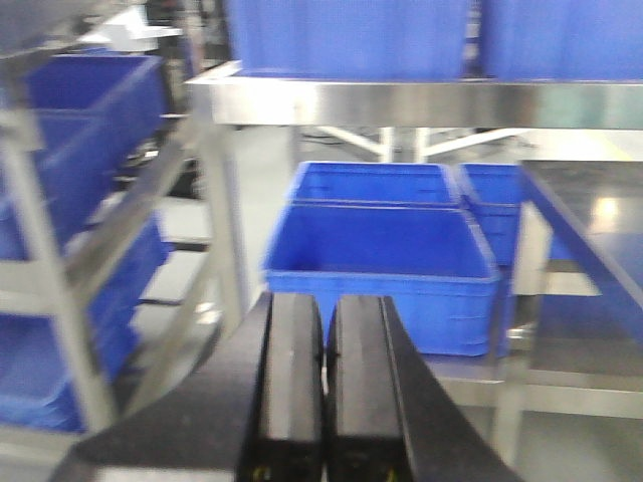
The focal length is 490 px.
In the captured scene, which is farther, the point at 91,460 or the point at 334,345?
the point at 334,345

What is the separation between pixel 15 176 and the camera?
730 millimetres

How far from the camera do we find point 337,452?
73 mm

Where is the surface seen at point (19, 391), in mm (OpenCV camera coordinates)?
(-593, 356, 1024)

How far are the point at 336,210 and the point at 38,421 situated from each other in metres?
0.773

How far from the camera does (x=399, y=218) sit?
3.745 ft

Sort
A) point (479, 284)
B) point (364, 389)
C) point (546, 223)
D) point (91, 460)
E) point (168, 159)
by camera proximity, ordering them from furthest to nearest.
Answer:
point (168, 159)
point (479, 284)
point (546, 223)
point (364, 389)
point (91, 460)

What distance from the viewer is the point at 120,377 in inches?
46.26

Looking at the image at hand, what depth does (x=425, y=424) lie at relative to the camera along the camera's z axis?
0.070 meters

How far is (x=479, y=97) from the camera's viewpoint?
65.0cm

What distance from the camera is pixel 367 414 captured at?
7.3 cm

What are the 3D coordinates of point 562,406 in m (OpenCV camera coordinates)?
(0.431, 0.323, 0.852)

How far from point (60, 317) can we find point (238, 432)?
885 millimetres

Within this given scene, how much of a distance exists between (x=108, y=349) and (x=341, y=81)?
82.7 cm

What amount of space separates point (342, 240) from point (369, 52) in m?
0.560

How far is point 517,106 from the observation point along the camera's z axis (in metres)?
0.650

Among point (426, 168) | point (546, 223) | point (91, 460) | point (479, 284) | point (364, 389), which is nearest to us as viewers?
point (91, 460)

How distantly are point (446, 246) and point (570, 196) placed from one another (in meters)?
0.584

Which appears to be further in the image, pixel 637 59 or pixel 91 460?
pixel 637 59

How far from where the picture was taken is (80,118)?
1.076 meters

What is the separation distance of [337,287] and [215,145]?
1.077 feet

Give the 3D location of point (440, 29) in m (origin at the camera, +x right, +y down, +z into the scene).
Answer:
(0.175, -0.252, 0.667)

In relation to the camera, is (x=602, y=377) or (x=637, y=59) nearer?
(x=637, y=59)
